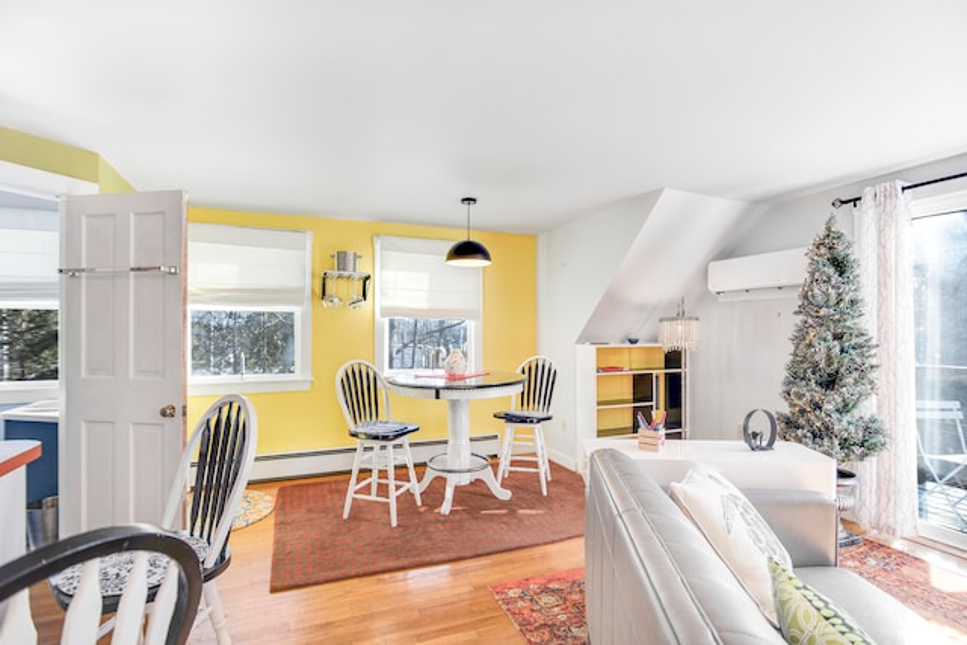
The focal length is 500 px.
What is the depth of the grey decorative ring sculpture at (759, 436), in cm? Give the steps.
Opposite edges: (758, 408), (758, 451)
True size ≈ 19.5 cm
Apparent size = 451 − 408 = 43 px
Depth = focal length × true size ÷ apparent size = 500 × 19.5 ÷ 43 = 226.7 cm
